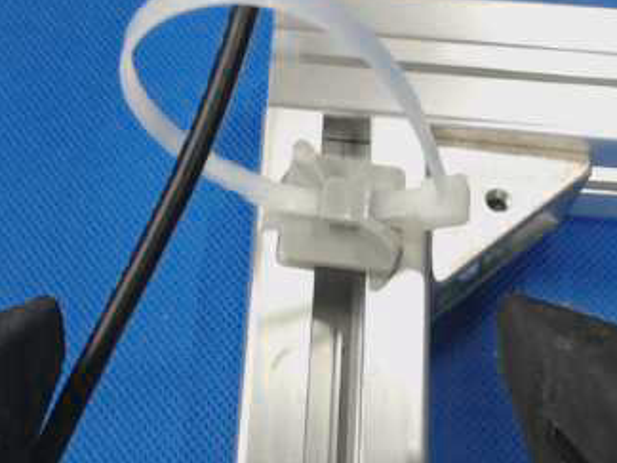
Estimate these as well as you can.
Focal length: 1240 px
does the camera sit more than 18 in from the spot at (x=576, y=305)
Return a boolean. false
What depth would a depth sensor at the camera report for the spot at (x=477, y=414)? 8.5 in
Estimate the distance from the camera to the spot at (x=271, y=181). 7.7 in
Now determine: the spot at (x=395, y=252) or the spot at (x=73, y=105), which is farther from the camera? the spot at (x=73, y=105)
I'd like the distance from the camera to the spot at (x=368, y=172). 7.9 in
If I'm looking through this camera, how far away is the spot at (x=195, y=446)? 8.3 in
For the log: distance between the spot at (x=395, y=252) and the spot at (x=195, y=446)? 2.0 in
